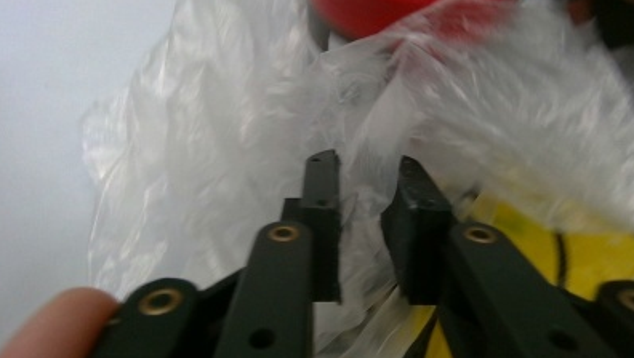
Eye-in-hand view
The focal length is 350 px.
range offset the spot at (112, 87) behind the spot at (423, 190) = 86 mm
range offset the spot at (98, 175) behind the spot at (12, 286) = 22 mm
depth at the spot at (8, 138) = 149 mm
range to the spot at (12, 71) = 170 mm
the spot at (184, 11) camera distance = 189 mm
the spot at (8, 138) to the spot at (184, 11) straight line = 102 mm
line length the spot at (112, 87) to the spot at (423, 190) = 155 mm
